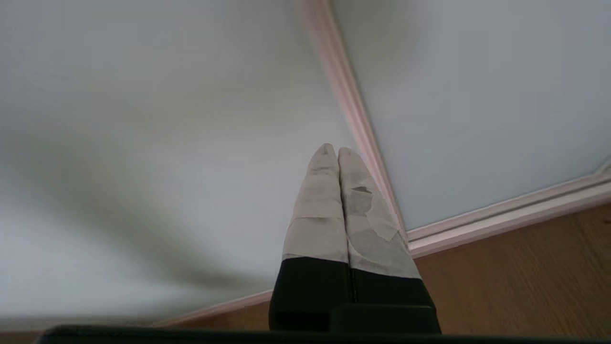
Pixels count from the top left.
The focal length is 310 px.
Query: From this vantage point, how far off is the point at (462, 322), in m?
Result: 0.76
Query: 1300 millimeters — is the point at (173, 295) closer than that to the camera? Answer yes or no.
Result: Yes.
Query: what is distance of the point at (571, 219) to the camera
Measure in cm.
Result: 79
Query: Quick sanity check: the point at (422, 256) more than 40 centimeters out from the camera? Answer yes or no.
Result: Yes.
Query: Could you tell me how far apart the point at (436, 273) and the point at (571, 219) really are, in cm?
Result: 37
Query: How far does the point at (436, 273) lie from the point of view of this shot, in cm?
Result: 82
